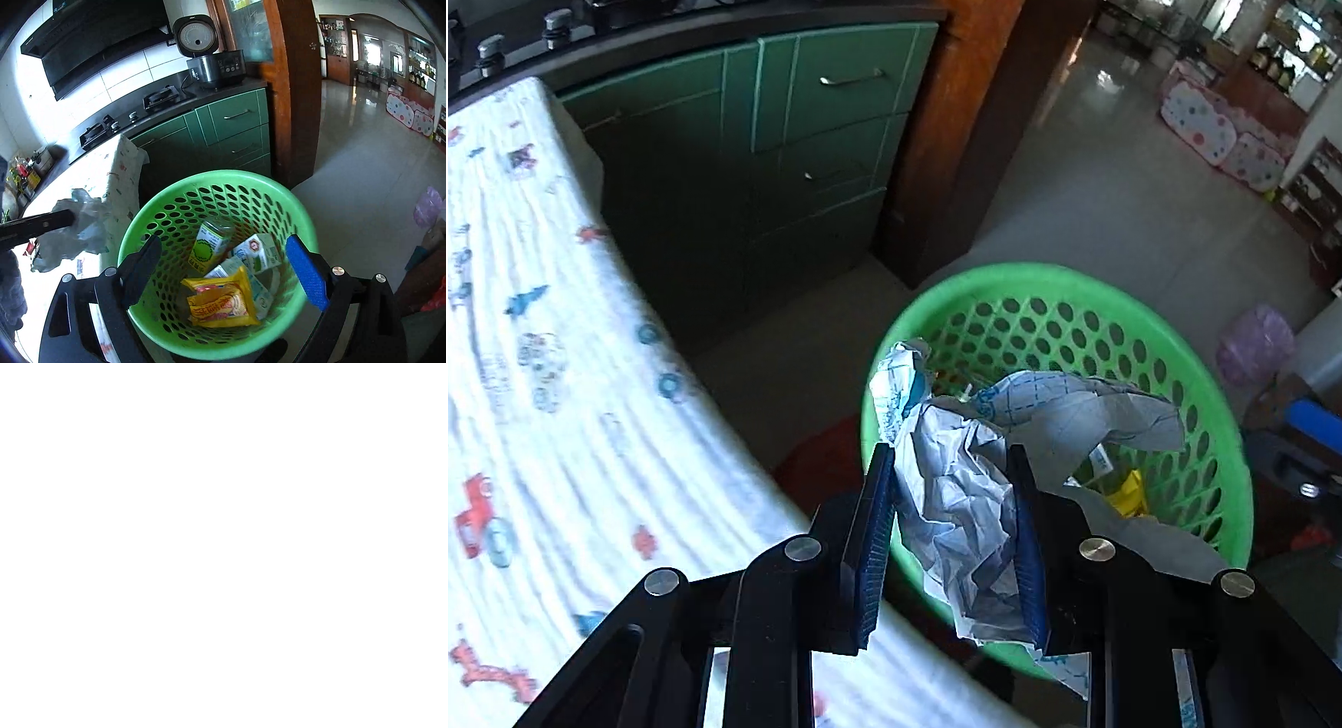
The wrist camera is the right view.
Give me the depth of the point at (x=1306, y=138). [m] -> 2.350 metres.
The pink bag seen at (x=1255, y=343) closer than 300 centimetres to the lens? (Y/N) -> Y.
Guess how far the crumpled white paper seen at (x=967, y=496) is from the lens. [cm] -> 10.3 centimetres.
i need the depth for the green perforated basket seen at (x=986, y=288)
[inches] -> 12.0 inches.
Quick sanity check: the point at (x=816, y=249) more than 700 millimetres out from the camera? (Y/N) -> Y.
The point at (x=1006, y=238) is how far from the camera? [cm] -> 156.2 centimetres.
